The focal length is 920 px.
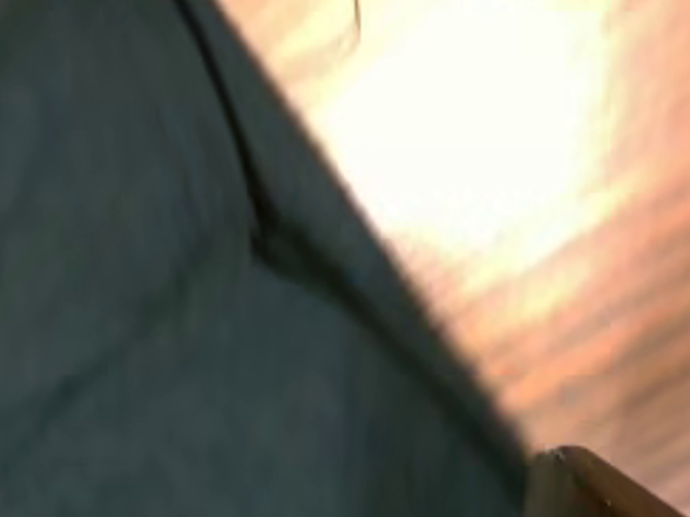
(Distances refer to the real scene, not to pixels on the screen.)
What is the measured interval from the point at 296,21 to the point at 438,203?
5.9 centimetres

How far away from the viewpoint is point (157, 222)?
24.4 cm

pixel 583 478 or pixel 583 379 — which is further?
pixel 583 379

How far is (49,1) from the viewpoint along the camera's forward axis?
248 millimetres

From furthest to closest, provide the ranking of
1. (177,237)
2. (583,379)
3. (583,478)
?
1. (177,237)
2. (583,379)
3. (583,478)

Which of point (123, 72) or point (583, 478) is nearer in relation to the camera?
point (583, 478)

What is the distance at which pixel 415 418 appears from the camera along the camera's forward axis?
0.232 meters

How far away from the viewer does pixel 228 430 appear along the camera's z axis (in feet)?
0.798

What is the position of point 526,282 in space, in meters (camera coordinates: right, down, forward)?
(0.042, 0.005, 0.224)

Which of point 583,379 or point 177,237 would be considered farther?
point 177,237

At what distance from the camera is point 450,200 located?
22.7 cm

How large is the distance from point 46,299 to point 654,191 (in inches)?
6.27

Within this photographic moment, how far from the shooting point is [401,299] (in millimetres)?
231

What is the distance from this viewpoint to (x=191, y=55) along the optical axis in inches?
9.42

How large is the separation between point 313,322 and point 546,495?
0.142 metres

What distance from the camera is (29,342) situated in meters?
0.255

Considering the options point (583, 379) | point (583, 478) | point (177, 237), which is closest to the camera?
point (583, 478)

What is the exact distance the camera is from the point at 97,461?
0.252 metres

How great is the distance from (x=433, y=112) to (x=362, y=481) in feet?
0.303

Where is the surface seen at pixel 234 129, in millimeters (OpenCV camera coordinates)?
(-29, -34, 238)

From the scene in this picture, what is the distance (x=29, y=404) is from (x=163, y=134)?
8.5 centimetres

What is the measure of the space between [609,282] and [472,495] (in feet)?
0.196

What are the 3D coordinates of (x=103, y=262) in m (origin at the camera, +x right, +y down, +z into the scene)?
(-0.066, 0.001, 0.248)
